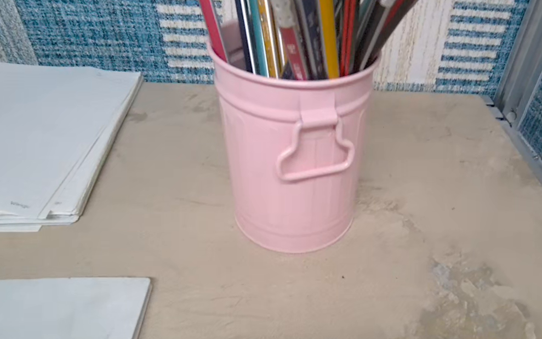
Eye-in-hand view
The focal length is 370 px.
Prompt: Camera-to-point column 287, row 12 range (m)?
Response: I'd say 0.150 metres.

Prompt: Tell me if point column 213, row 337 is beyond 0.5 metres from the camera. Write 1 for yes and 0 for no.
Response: 0

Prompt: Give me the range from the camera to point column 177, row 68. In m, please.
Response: Its depth is about 0.493 metres.

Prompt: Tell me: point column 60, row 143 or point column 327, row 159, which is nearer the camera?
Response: The nearer one is point column 327, row 159.

